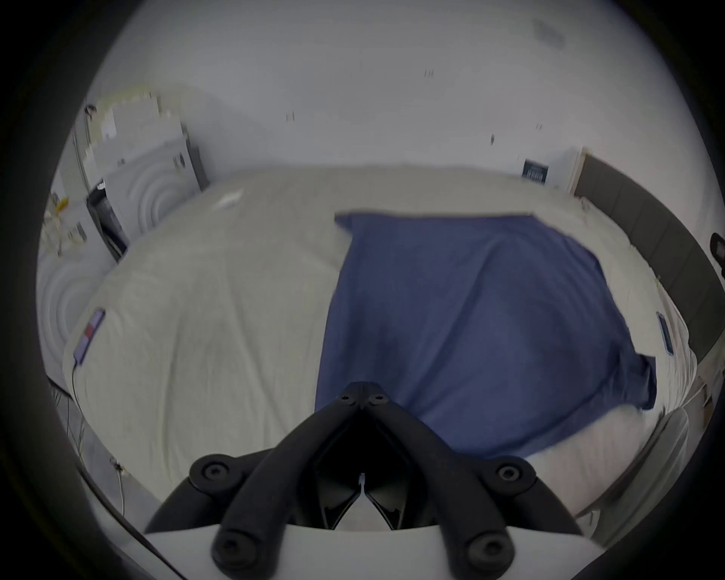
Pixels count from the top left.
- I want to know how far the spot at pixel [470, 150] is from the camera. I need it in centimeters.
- 80.9 cm.
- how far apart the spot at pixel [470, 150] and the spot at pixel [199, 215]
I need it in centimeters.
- 116.5 cm.
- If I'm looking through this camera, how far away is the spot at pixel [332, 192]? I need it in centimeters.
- 56.8 cm.
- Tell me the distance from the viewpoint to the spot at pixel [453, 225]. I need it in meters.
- 0.417 m.
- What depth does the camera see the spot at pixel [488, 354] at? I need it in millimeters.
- 226 mm.
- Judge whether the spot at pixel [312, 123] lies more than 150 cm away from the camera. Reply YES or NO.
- NO.
